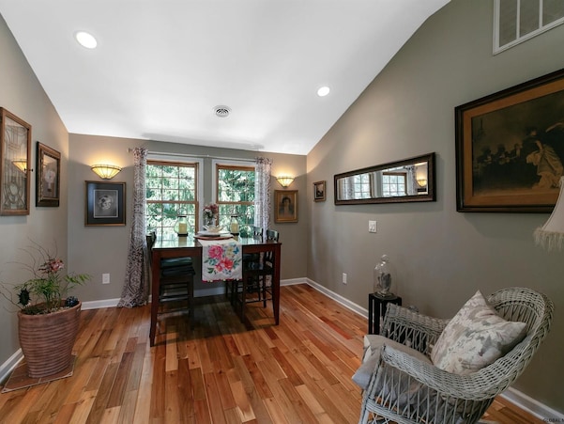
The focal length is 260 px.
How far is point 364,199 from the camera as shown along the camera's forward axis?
9.87ft

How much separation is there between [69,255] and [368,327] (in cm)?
360

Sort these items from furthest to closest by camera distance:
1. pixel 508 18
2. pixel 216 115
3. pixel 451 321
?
pixel 216 115 → pixel 508 18 → pixel 451 321

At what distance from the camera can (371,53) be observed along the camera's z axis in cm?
256

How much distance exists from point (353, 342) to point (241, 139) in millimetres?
2968

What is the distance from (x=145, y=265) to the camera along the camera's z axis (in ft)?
11.3

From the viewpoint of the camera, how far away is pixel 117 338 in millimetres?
2545

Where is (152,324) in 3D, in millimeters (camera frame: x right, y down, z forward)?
(-1201, 1043, 2405)

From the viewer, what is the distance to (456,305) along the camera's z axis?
2048mm

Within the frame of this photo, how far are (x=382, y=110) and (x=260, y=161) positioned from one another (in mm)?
1911

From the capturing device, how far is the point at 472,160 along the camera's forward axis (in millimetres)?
1922

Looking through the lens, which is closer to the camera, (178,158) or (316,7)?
(316,7)

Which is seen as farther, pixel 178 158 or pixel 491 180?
pixel 178 158

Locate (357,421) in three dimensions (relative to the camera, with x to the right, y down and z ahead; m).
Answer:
(0.46, 1.27, 1.56)

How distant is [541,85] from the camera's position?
154 cm

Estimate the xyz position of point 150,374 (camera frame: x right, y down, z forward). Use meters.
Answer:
(-1.01, 1.25, 2.00)

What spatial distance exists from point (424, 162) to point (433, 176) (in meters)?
0.16

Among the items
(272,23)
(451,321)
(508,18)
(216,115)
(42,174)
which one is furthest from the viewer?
(216,115)

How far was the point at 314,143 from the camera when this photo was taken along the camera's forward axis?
4.07 meters

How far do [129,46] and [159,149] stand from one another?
4.91ft

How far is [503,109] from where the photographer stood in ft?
5.68

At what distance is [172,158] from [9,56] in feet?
5.86

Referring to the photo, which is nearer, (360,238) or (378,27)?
(378,27)
